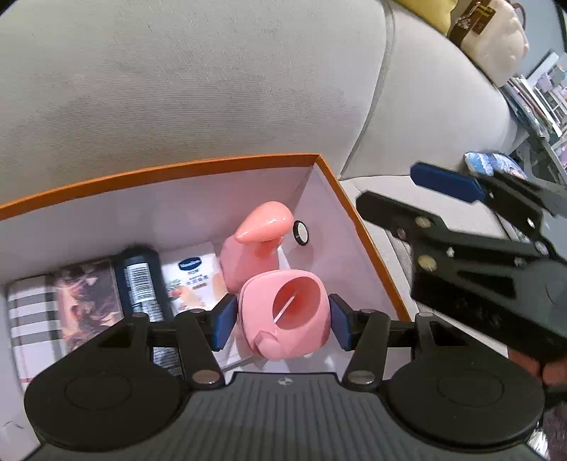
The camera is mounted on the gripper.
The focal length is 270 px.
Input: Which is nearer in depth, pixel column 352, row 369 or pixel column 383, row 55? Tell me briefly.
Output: pixel column 352, row 369
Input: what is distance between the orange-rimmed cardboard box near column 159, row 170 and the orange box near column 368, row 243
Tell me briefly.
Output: It's about 5.2 inches.
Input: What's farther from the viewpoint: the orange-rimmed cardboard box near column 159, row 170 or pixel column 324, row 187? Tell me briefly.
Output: Probably pixel column 324, row 187.
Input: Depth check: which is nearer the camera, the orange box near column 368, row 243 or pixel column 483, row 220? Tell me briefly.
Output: That would be the orange box near column 368, row 243.
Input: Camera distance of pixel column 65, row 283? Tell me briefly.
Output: About 6.0 inches.
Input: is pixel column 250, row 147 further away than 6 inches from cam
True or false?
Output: true
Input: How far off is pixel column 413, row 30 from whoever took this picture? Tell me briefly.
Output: It's roughly 10.3 inches from the lens.
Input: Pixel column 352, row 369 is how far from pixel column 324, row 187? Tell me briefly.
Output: About 5.5 inches.
